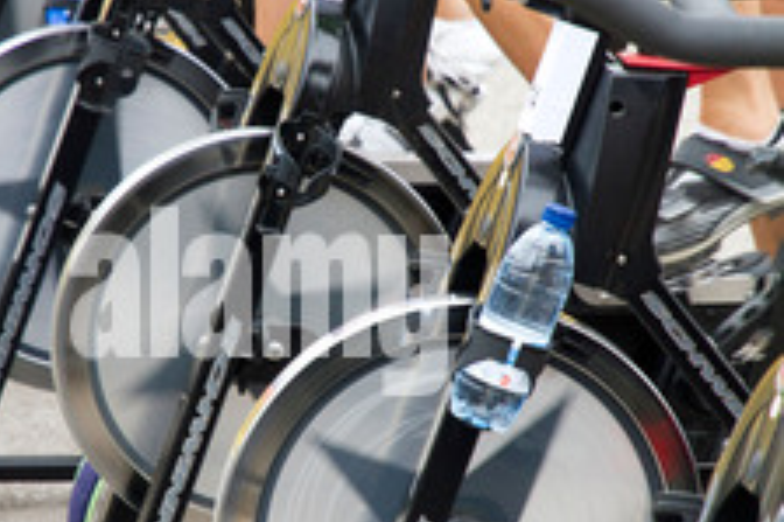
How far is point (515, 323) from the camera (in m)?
4.68
